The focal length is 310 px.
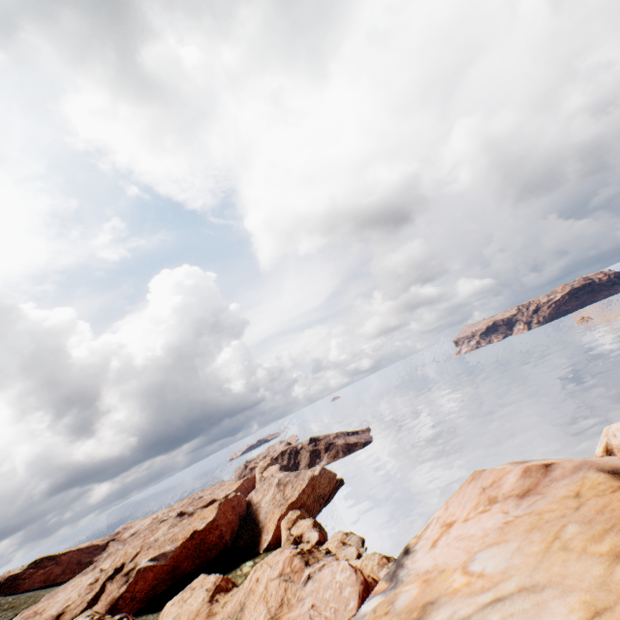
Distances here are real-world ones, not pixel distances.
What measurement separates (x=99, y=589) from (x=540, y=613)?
260 feet

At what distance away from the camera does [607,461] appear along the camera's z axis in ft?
13.0

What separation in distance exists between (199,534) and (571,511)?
75.2 m

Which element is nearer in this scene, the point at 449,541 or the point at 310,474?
the point at 449,541

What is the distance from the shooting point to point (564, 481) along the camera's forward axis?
3992 millimetres

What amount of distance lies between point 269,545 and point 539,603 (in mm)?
73418

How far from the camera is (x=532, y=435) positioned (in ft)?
193

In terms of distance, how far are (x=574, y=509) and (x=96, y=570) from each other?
305 feet

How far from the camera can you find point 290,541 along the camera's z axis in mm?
54375

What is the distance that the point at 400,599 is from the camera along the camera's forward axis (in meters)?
4.27

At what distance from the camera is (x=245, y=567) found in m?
55.1

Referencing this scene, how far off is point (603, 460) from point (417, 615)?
3.05 meters

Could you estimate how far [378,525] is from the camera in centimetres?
5362

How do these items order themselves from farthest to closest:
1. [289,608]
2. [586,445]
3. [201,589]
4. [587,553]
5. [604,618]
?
[586,445], [201,589], [289,608], [587,553], [604,618]

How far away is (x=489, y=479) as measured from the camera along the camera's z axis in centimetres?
584

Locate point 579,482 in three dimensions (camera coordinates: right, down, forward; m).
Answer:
(3.22, 2.06, 3.70)

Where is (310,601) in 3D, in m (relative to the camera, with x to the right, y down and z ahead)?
(0.05, 29.38, 31.28)

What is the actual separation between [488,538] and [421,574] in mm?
1207

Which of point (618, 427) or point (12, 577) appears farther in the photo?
point (12, 577)

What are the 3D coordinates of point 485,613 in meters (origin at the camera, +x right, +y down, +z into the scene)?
(1.58, 2.73, 2.78)

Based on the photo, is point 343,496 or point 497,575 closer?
point 497,575

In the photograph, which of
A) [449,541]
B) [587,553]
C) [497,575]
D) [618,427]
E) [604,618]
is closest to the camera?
[604,618]

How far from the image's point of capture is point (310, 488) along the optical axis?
2785 inches
